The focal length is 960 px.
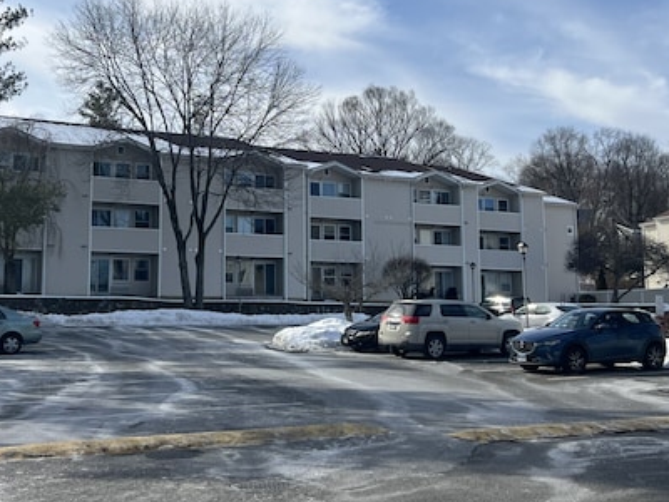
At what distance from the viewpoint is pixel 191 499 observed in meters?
8.62

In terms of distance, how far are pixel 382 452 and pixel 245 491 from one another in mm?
2494

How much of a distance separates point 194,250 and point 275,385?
3626cm

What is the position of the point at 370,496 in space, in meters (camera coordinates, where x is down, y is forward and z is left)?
(2.19, 8.74, -0.32)

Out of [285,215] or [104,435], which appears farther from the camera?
[285,215]

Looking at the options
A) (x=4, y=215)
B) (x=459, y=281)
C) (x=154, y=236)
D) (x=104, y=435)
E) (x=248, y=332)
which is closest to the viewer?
(x=104, y=435)

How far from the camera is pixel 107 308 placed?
4570cm

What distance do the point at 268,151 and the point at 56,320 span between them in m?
15.0

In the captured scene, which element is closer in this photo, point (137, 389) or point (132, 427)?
point (132, 427)

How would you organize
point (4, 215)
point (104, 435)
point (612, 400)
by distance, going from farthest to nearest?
point (4, 215), point (612, 400), point (104, 435)

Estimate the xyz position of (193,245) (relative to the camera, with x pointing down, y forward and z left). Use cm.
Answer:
(-34, 5373, 795)

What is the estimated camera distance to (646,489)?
9074 millimetres

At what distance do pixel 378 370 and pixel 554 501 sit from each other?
1340 cm

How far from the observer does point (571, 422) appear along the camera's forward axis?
540 inches

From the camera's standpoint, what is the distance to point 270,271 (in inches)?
2236

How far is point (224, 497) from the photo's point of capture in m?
8.69

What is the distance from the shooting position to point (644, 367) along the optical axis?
23.1 m

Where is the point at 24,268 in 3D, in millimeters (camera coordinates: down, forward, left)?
(905, 49181, 16013)

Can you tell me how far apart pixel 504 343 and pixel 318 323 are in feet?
24.6

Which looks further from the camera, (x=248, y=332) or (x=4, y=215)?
(x=248, y=332)

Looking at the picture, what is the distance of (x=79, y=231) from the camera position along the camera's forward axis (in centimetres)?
4970

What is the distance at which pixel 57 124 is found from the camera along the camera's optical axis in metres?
51.3

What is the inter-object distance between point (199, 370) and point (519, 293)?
148 ft
